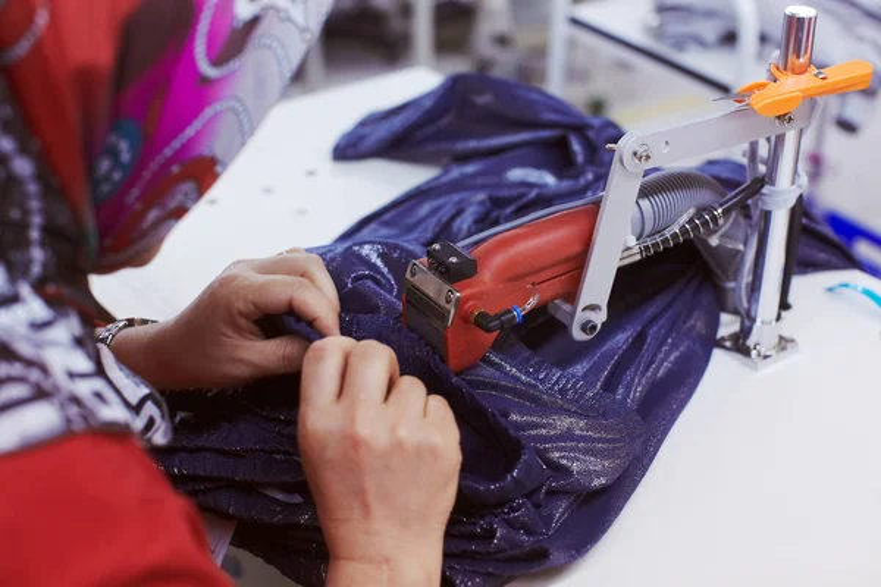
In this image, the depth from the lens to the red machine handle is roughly 38.9 inches.
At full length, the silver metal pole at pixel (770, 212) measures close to 10.6 inches.
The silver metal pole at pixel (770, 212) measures 0.9 inches across.
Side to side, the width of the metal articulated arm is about 1.0 inches.
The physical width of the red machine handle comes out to 2.3 inches.
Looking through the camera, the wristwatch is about 42.1 inches away.
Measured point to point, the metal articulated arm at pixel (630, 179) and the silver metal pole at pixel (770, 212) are 5.7 inches apart.
